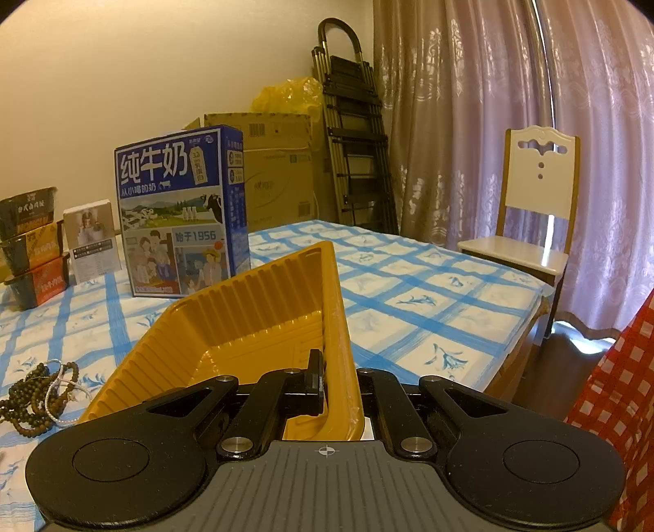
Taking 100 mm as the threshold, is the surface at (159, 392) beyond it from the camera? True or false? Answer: True
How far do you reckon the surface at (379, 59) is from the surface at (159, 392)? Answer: Somewhere around 2137 mm.
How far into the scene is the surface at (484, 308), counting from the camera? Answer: 424 mm from the camera.
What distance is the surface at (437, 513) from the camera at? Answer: Roughly 35 mm from the viewpoint.
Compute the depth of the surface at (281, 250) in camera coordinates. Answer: Estimated at 764 mm.
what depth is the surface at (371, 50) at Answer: It's about 1622 mm away.
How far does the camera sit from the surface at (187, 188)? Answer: Depth: 430 mm.
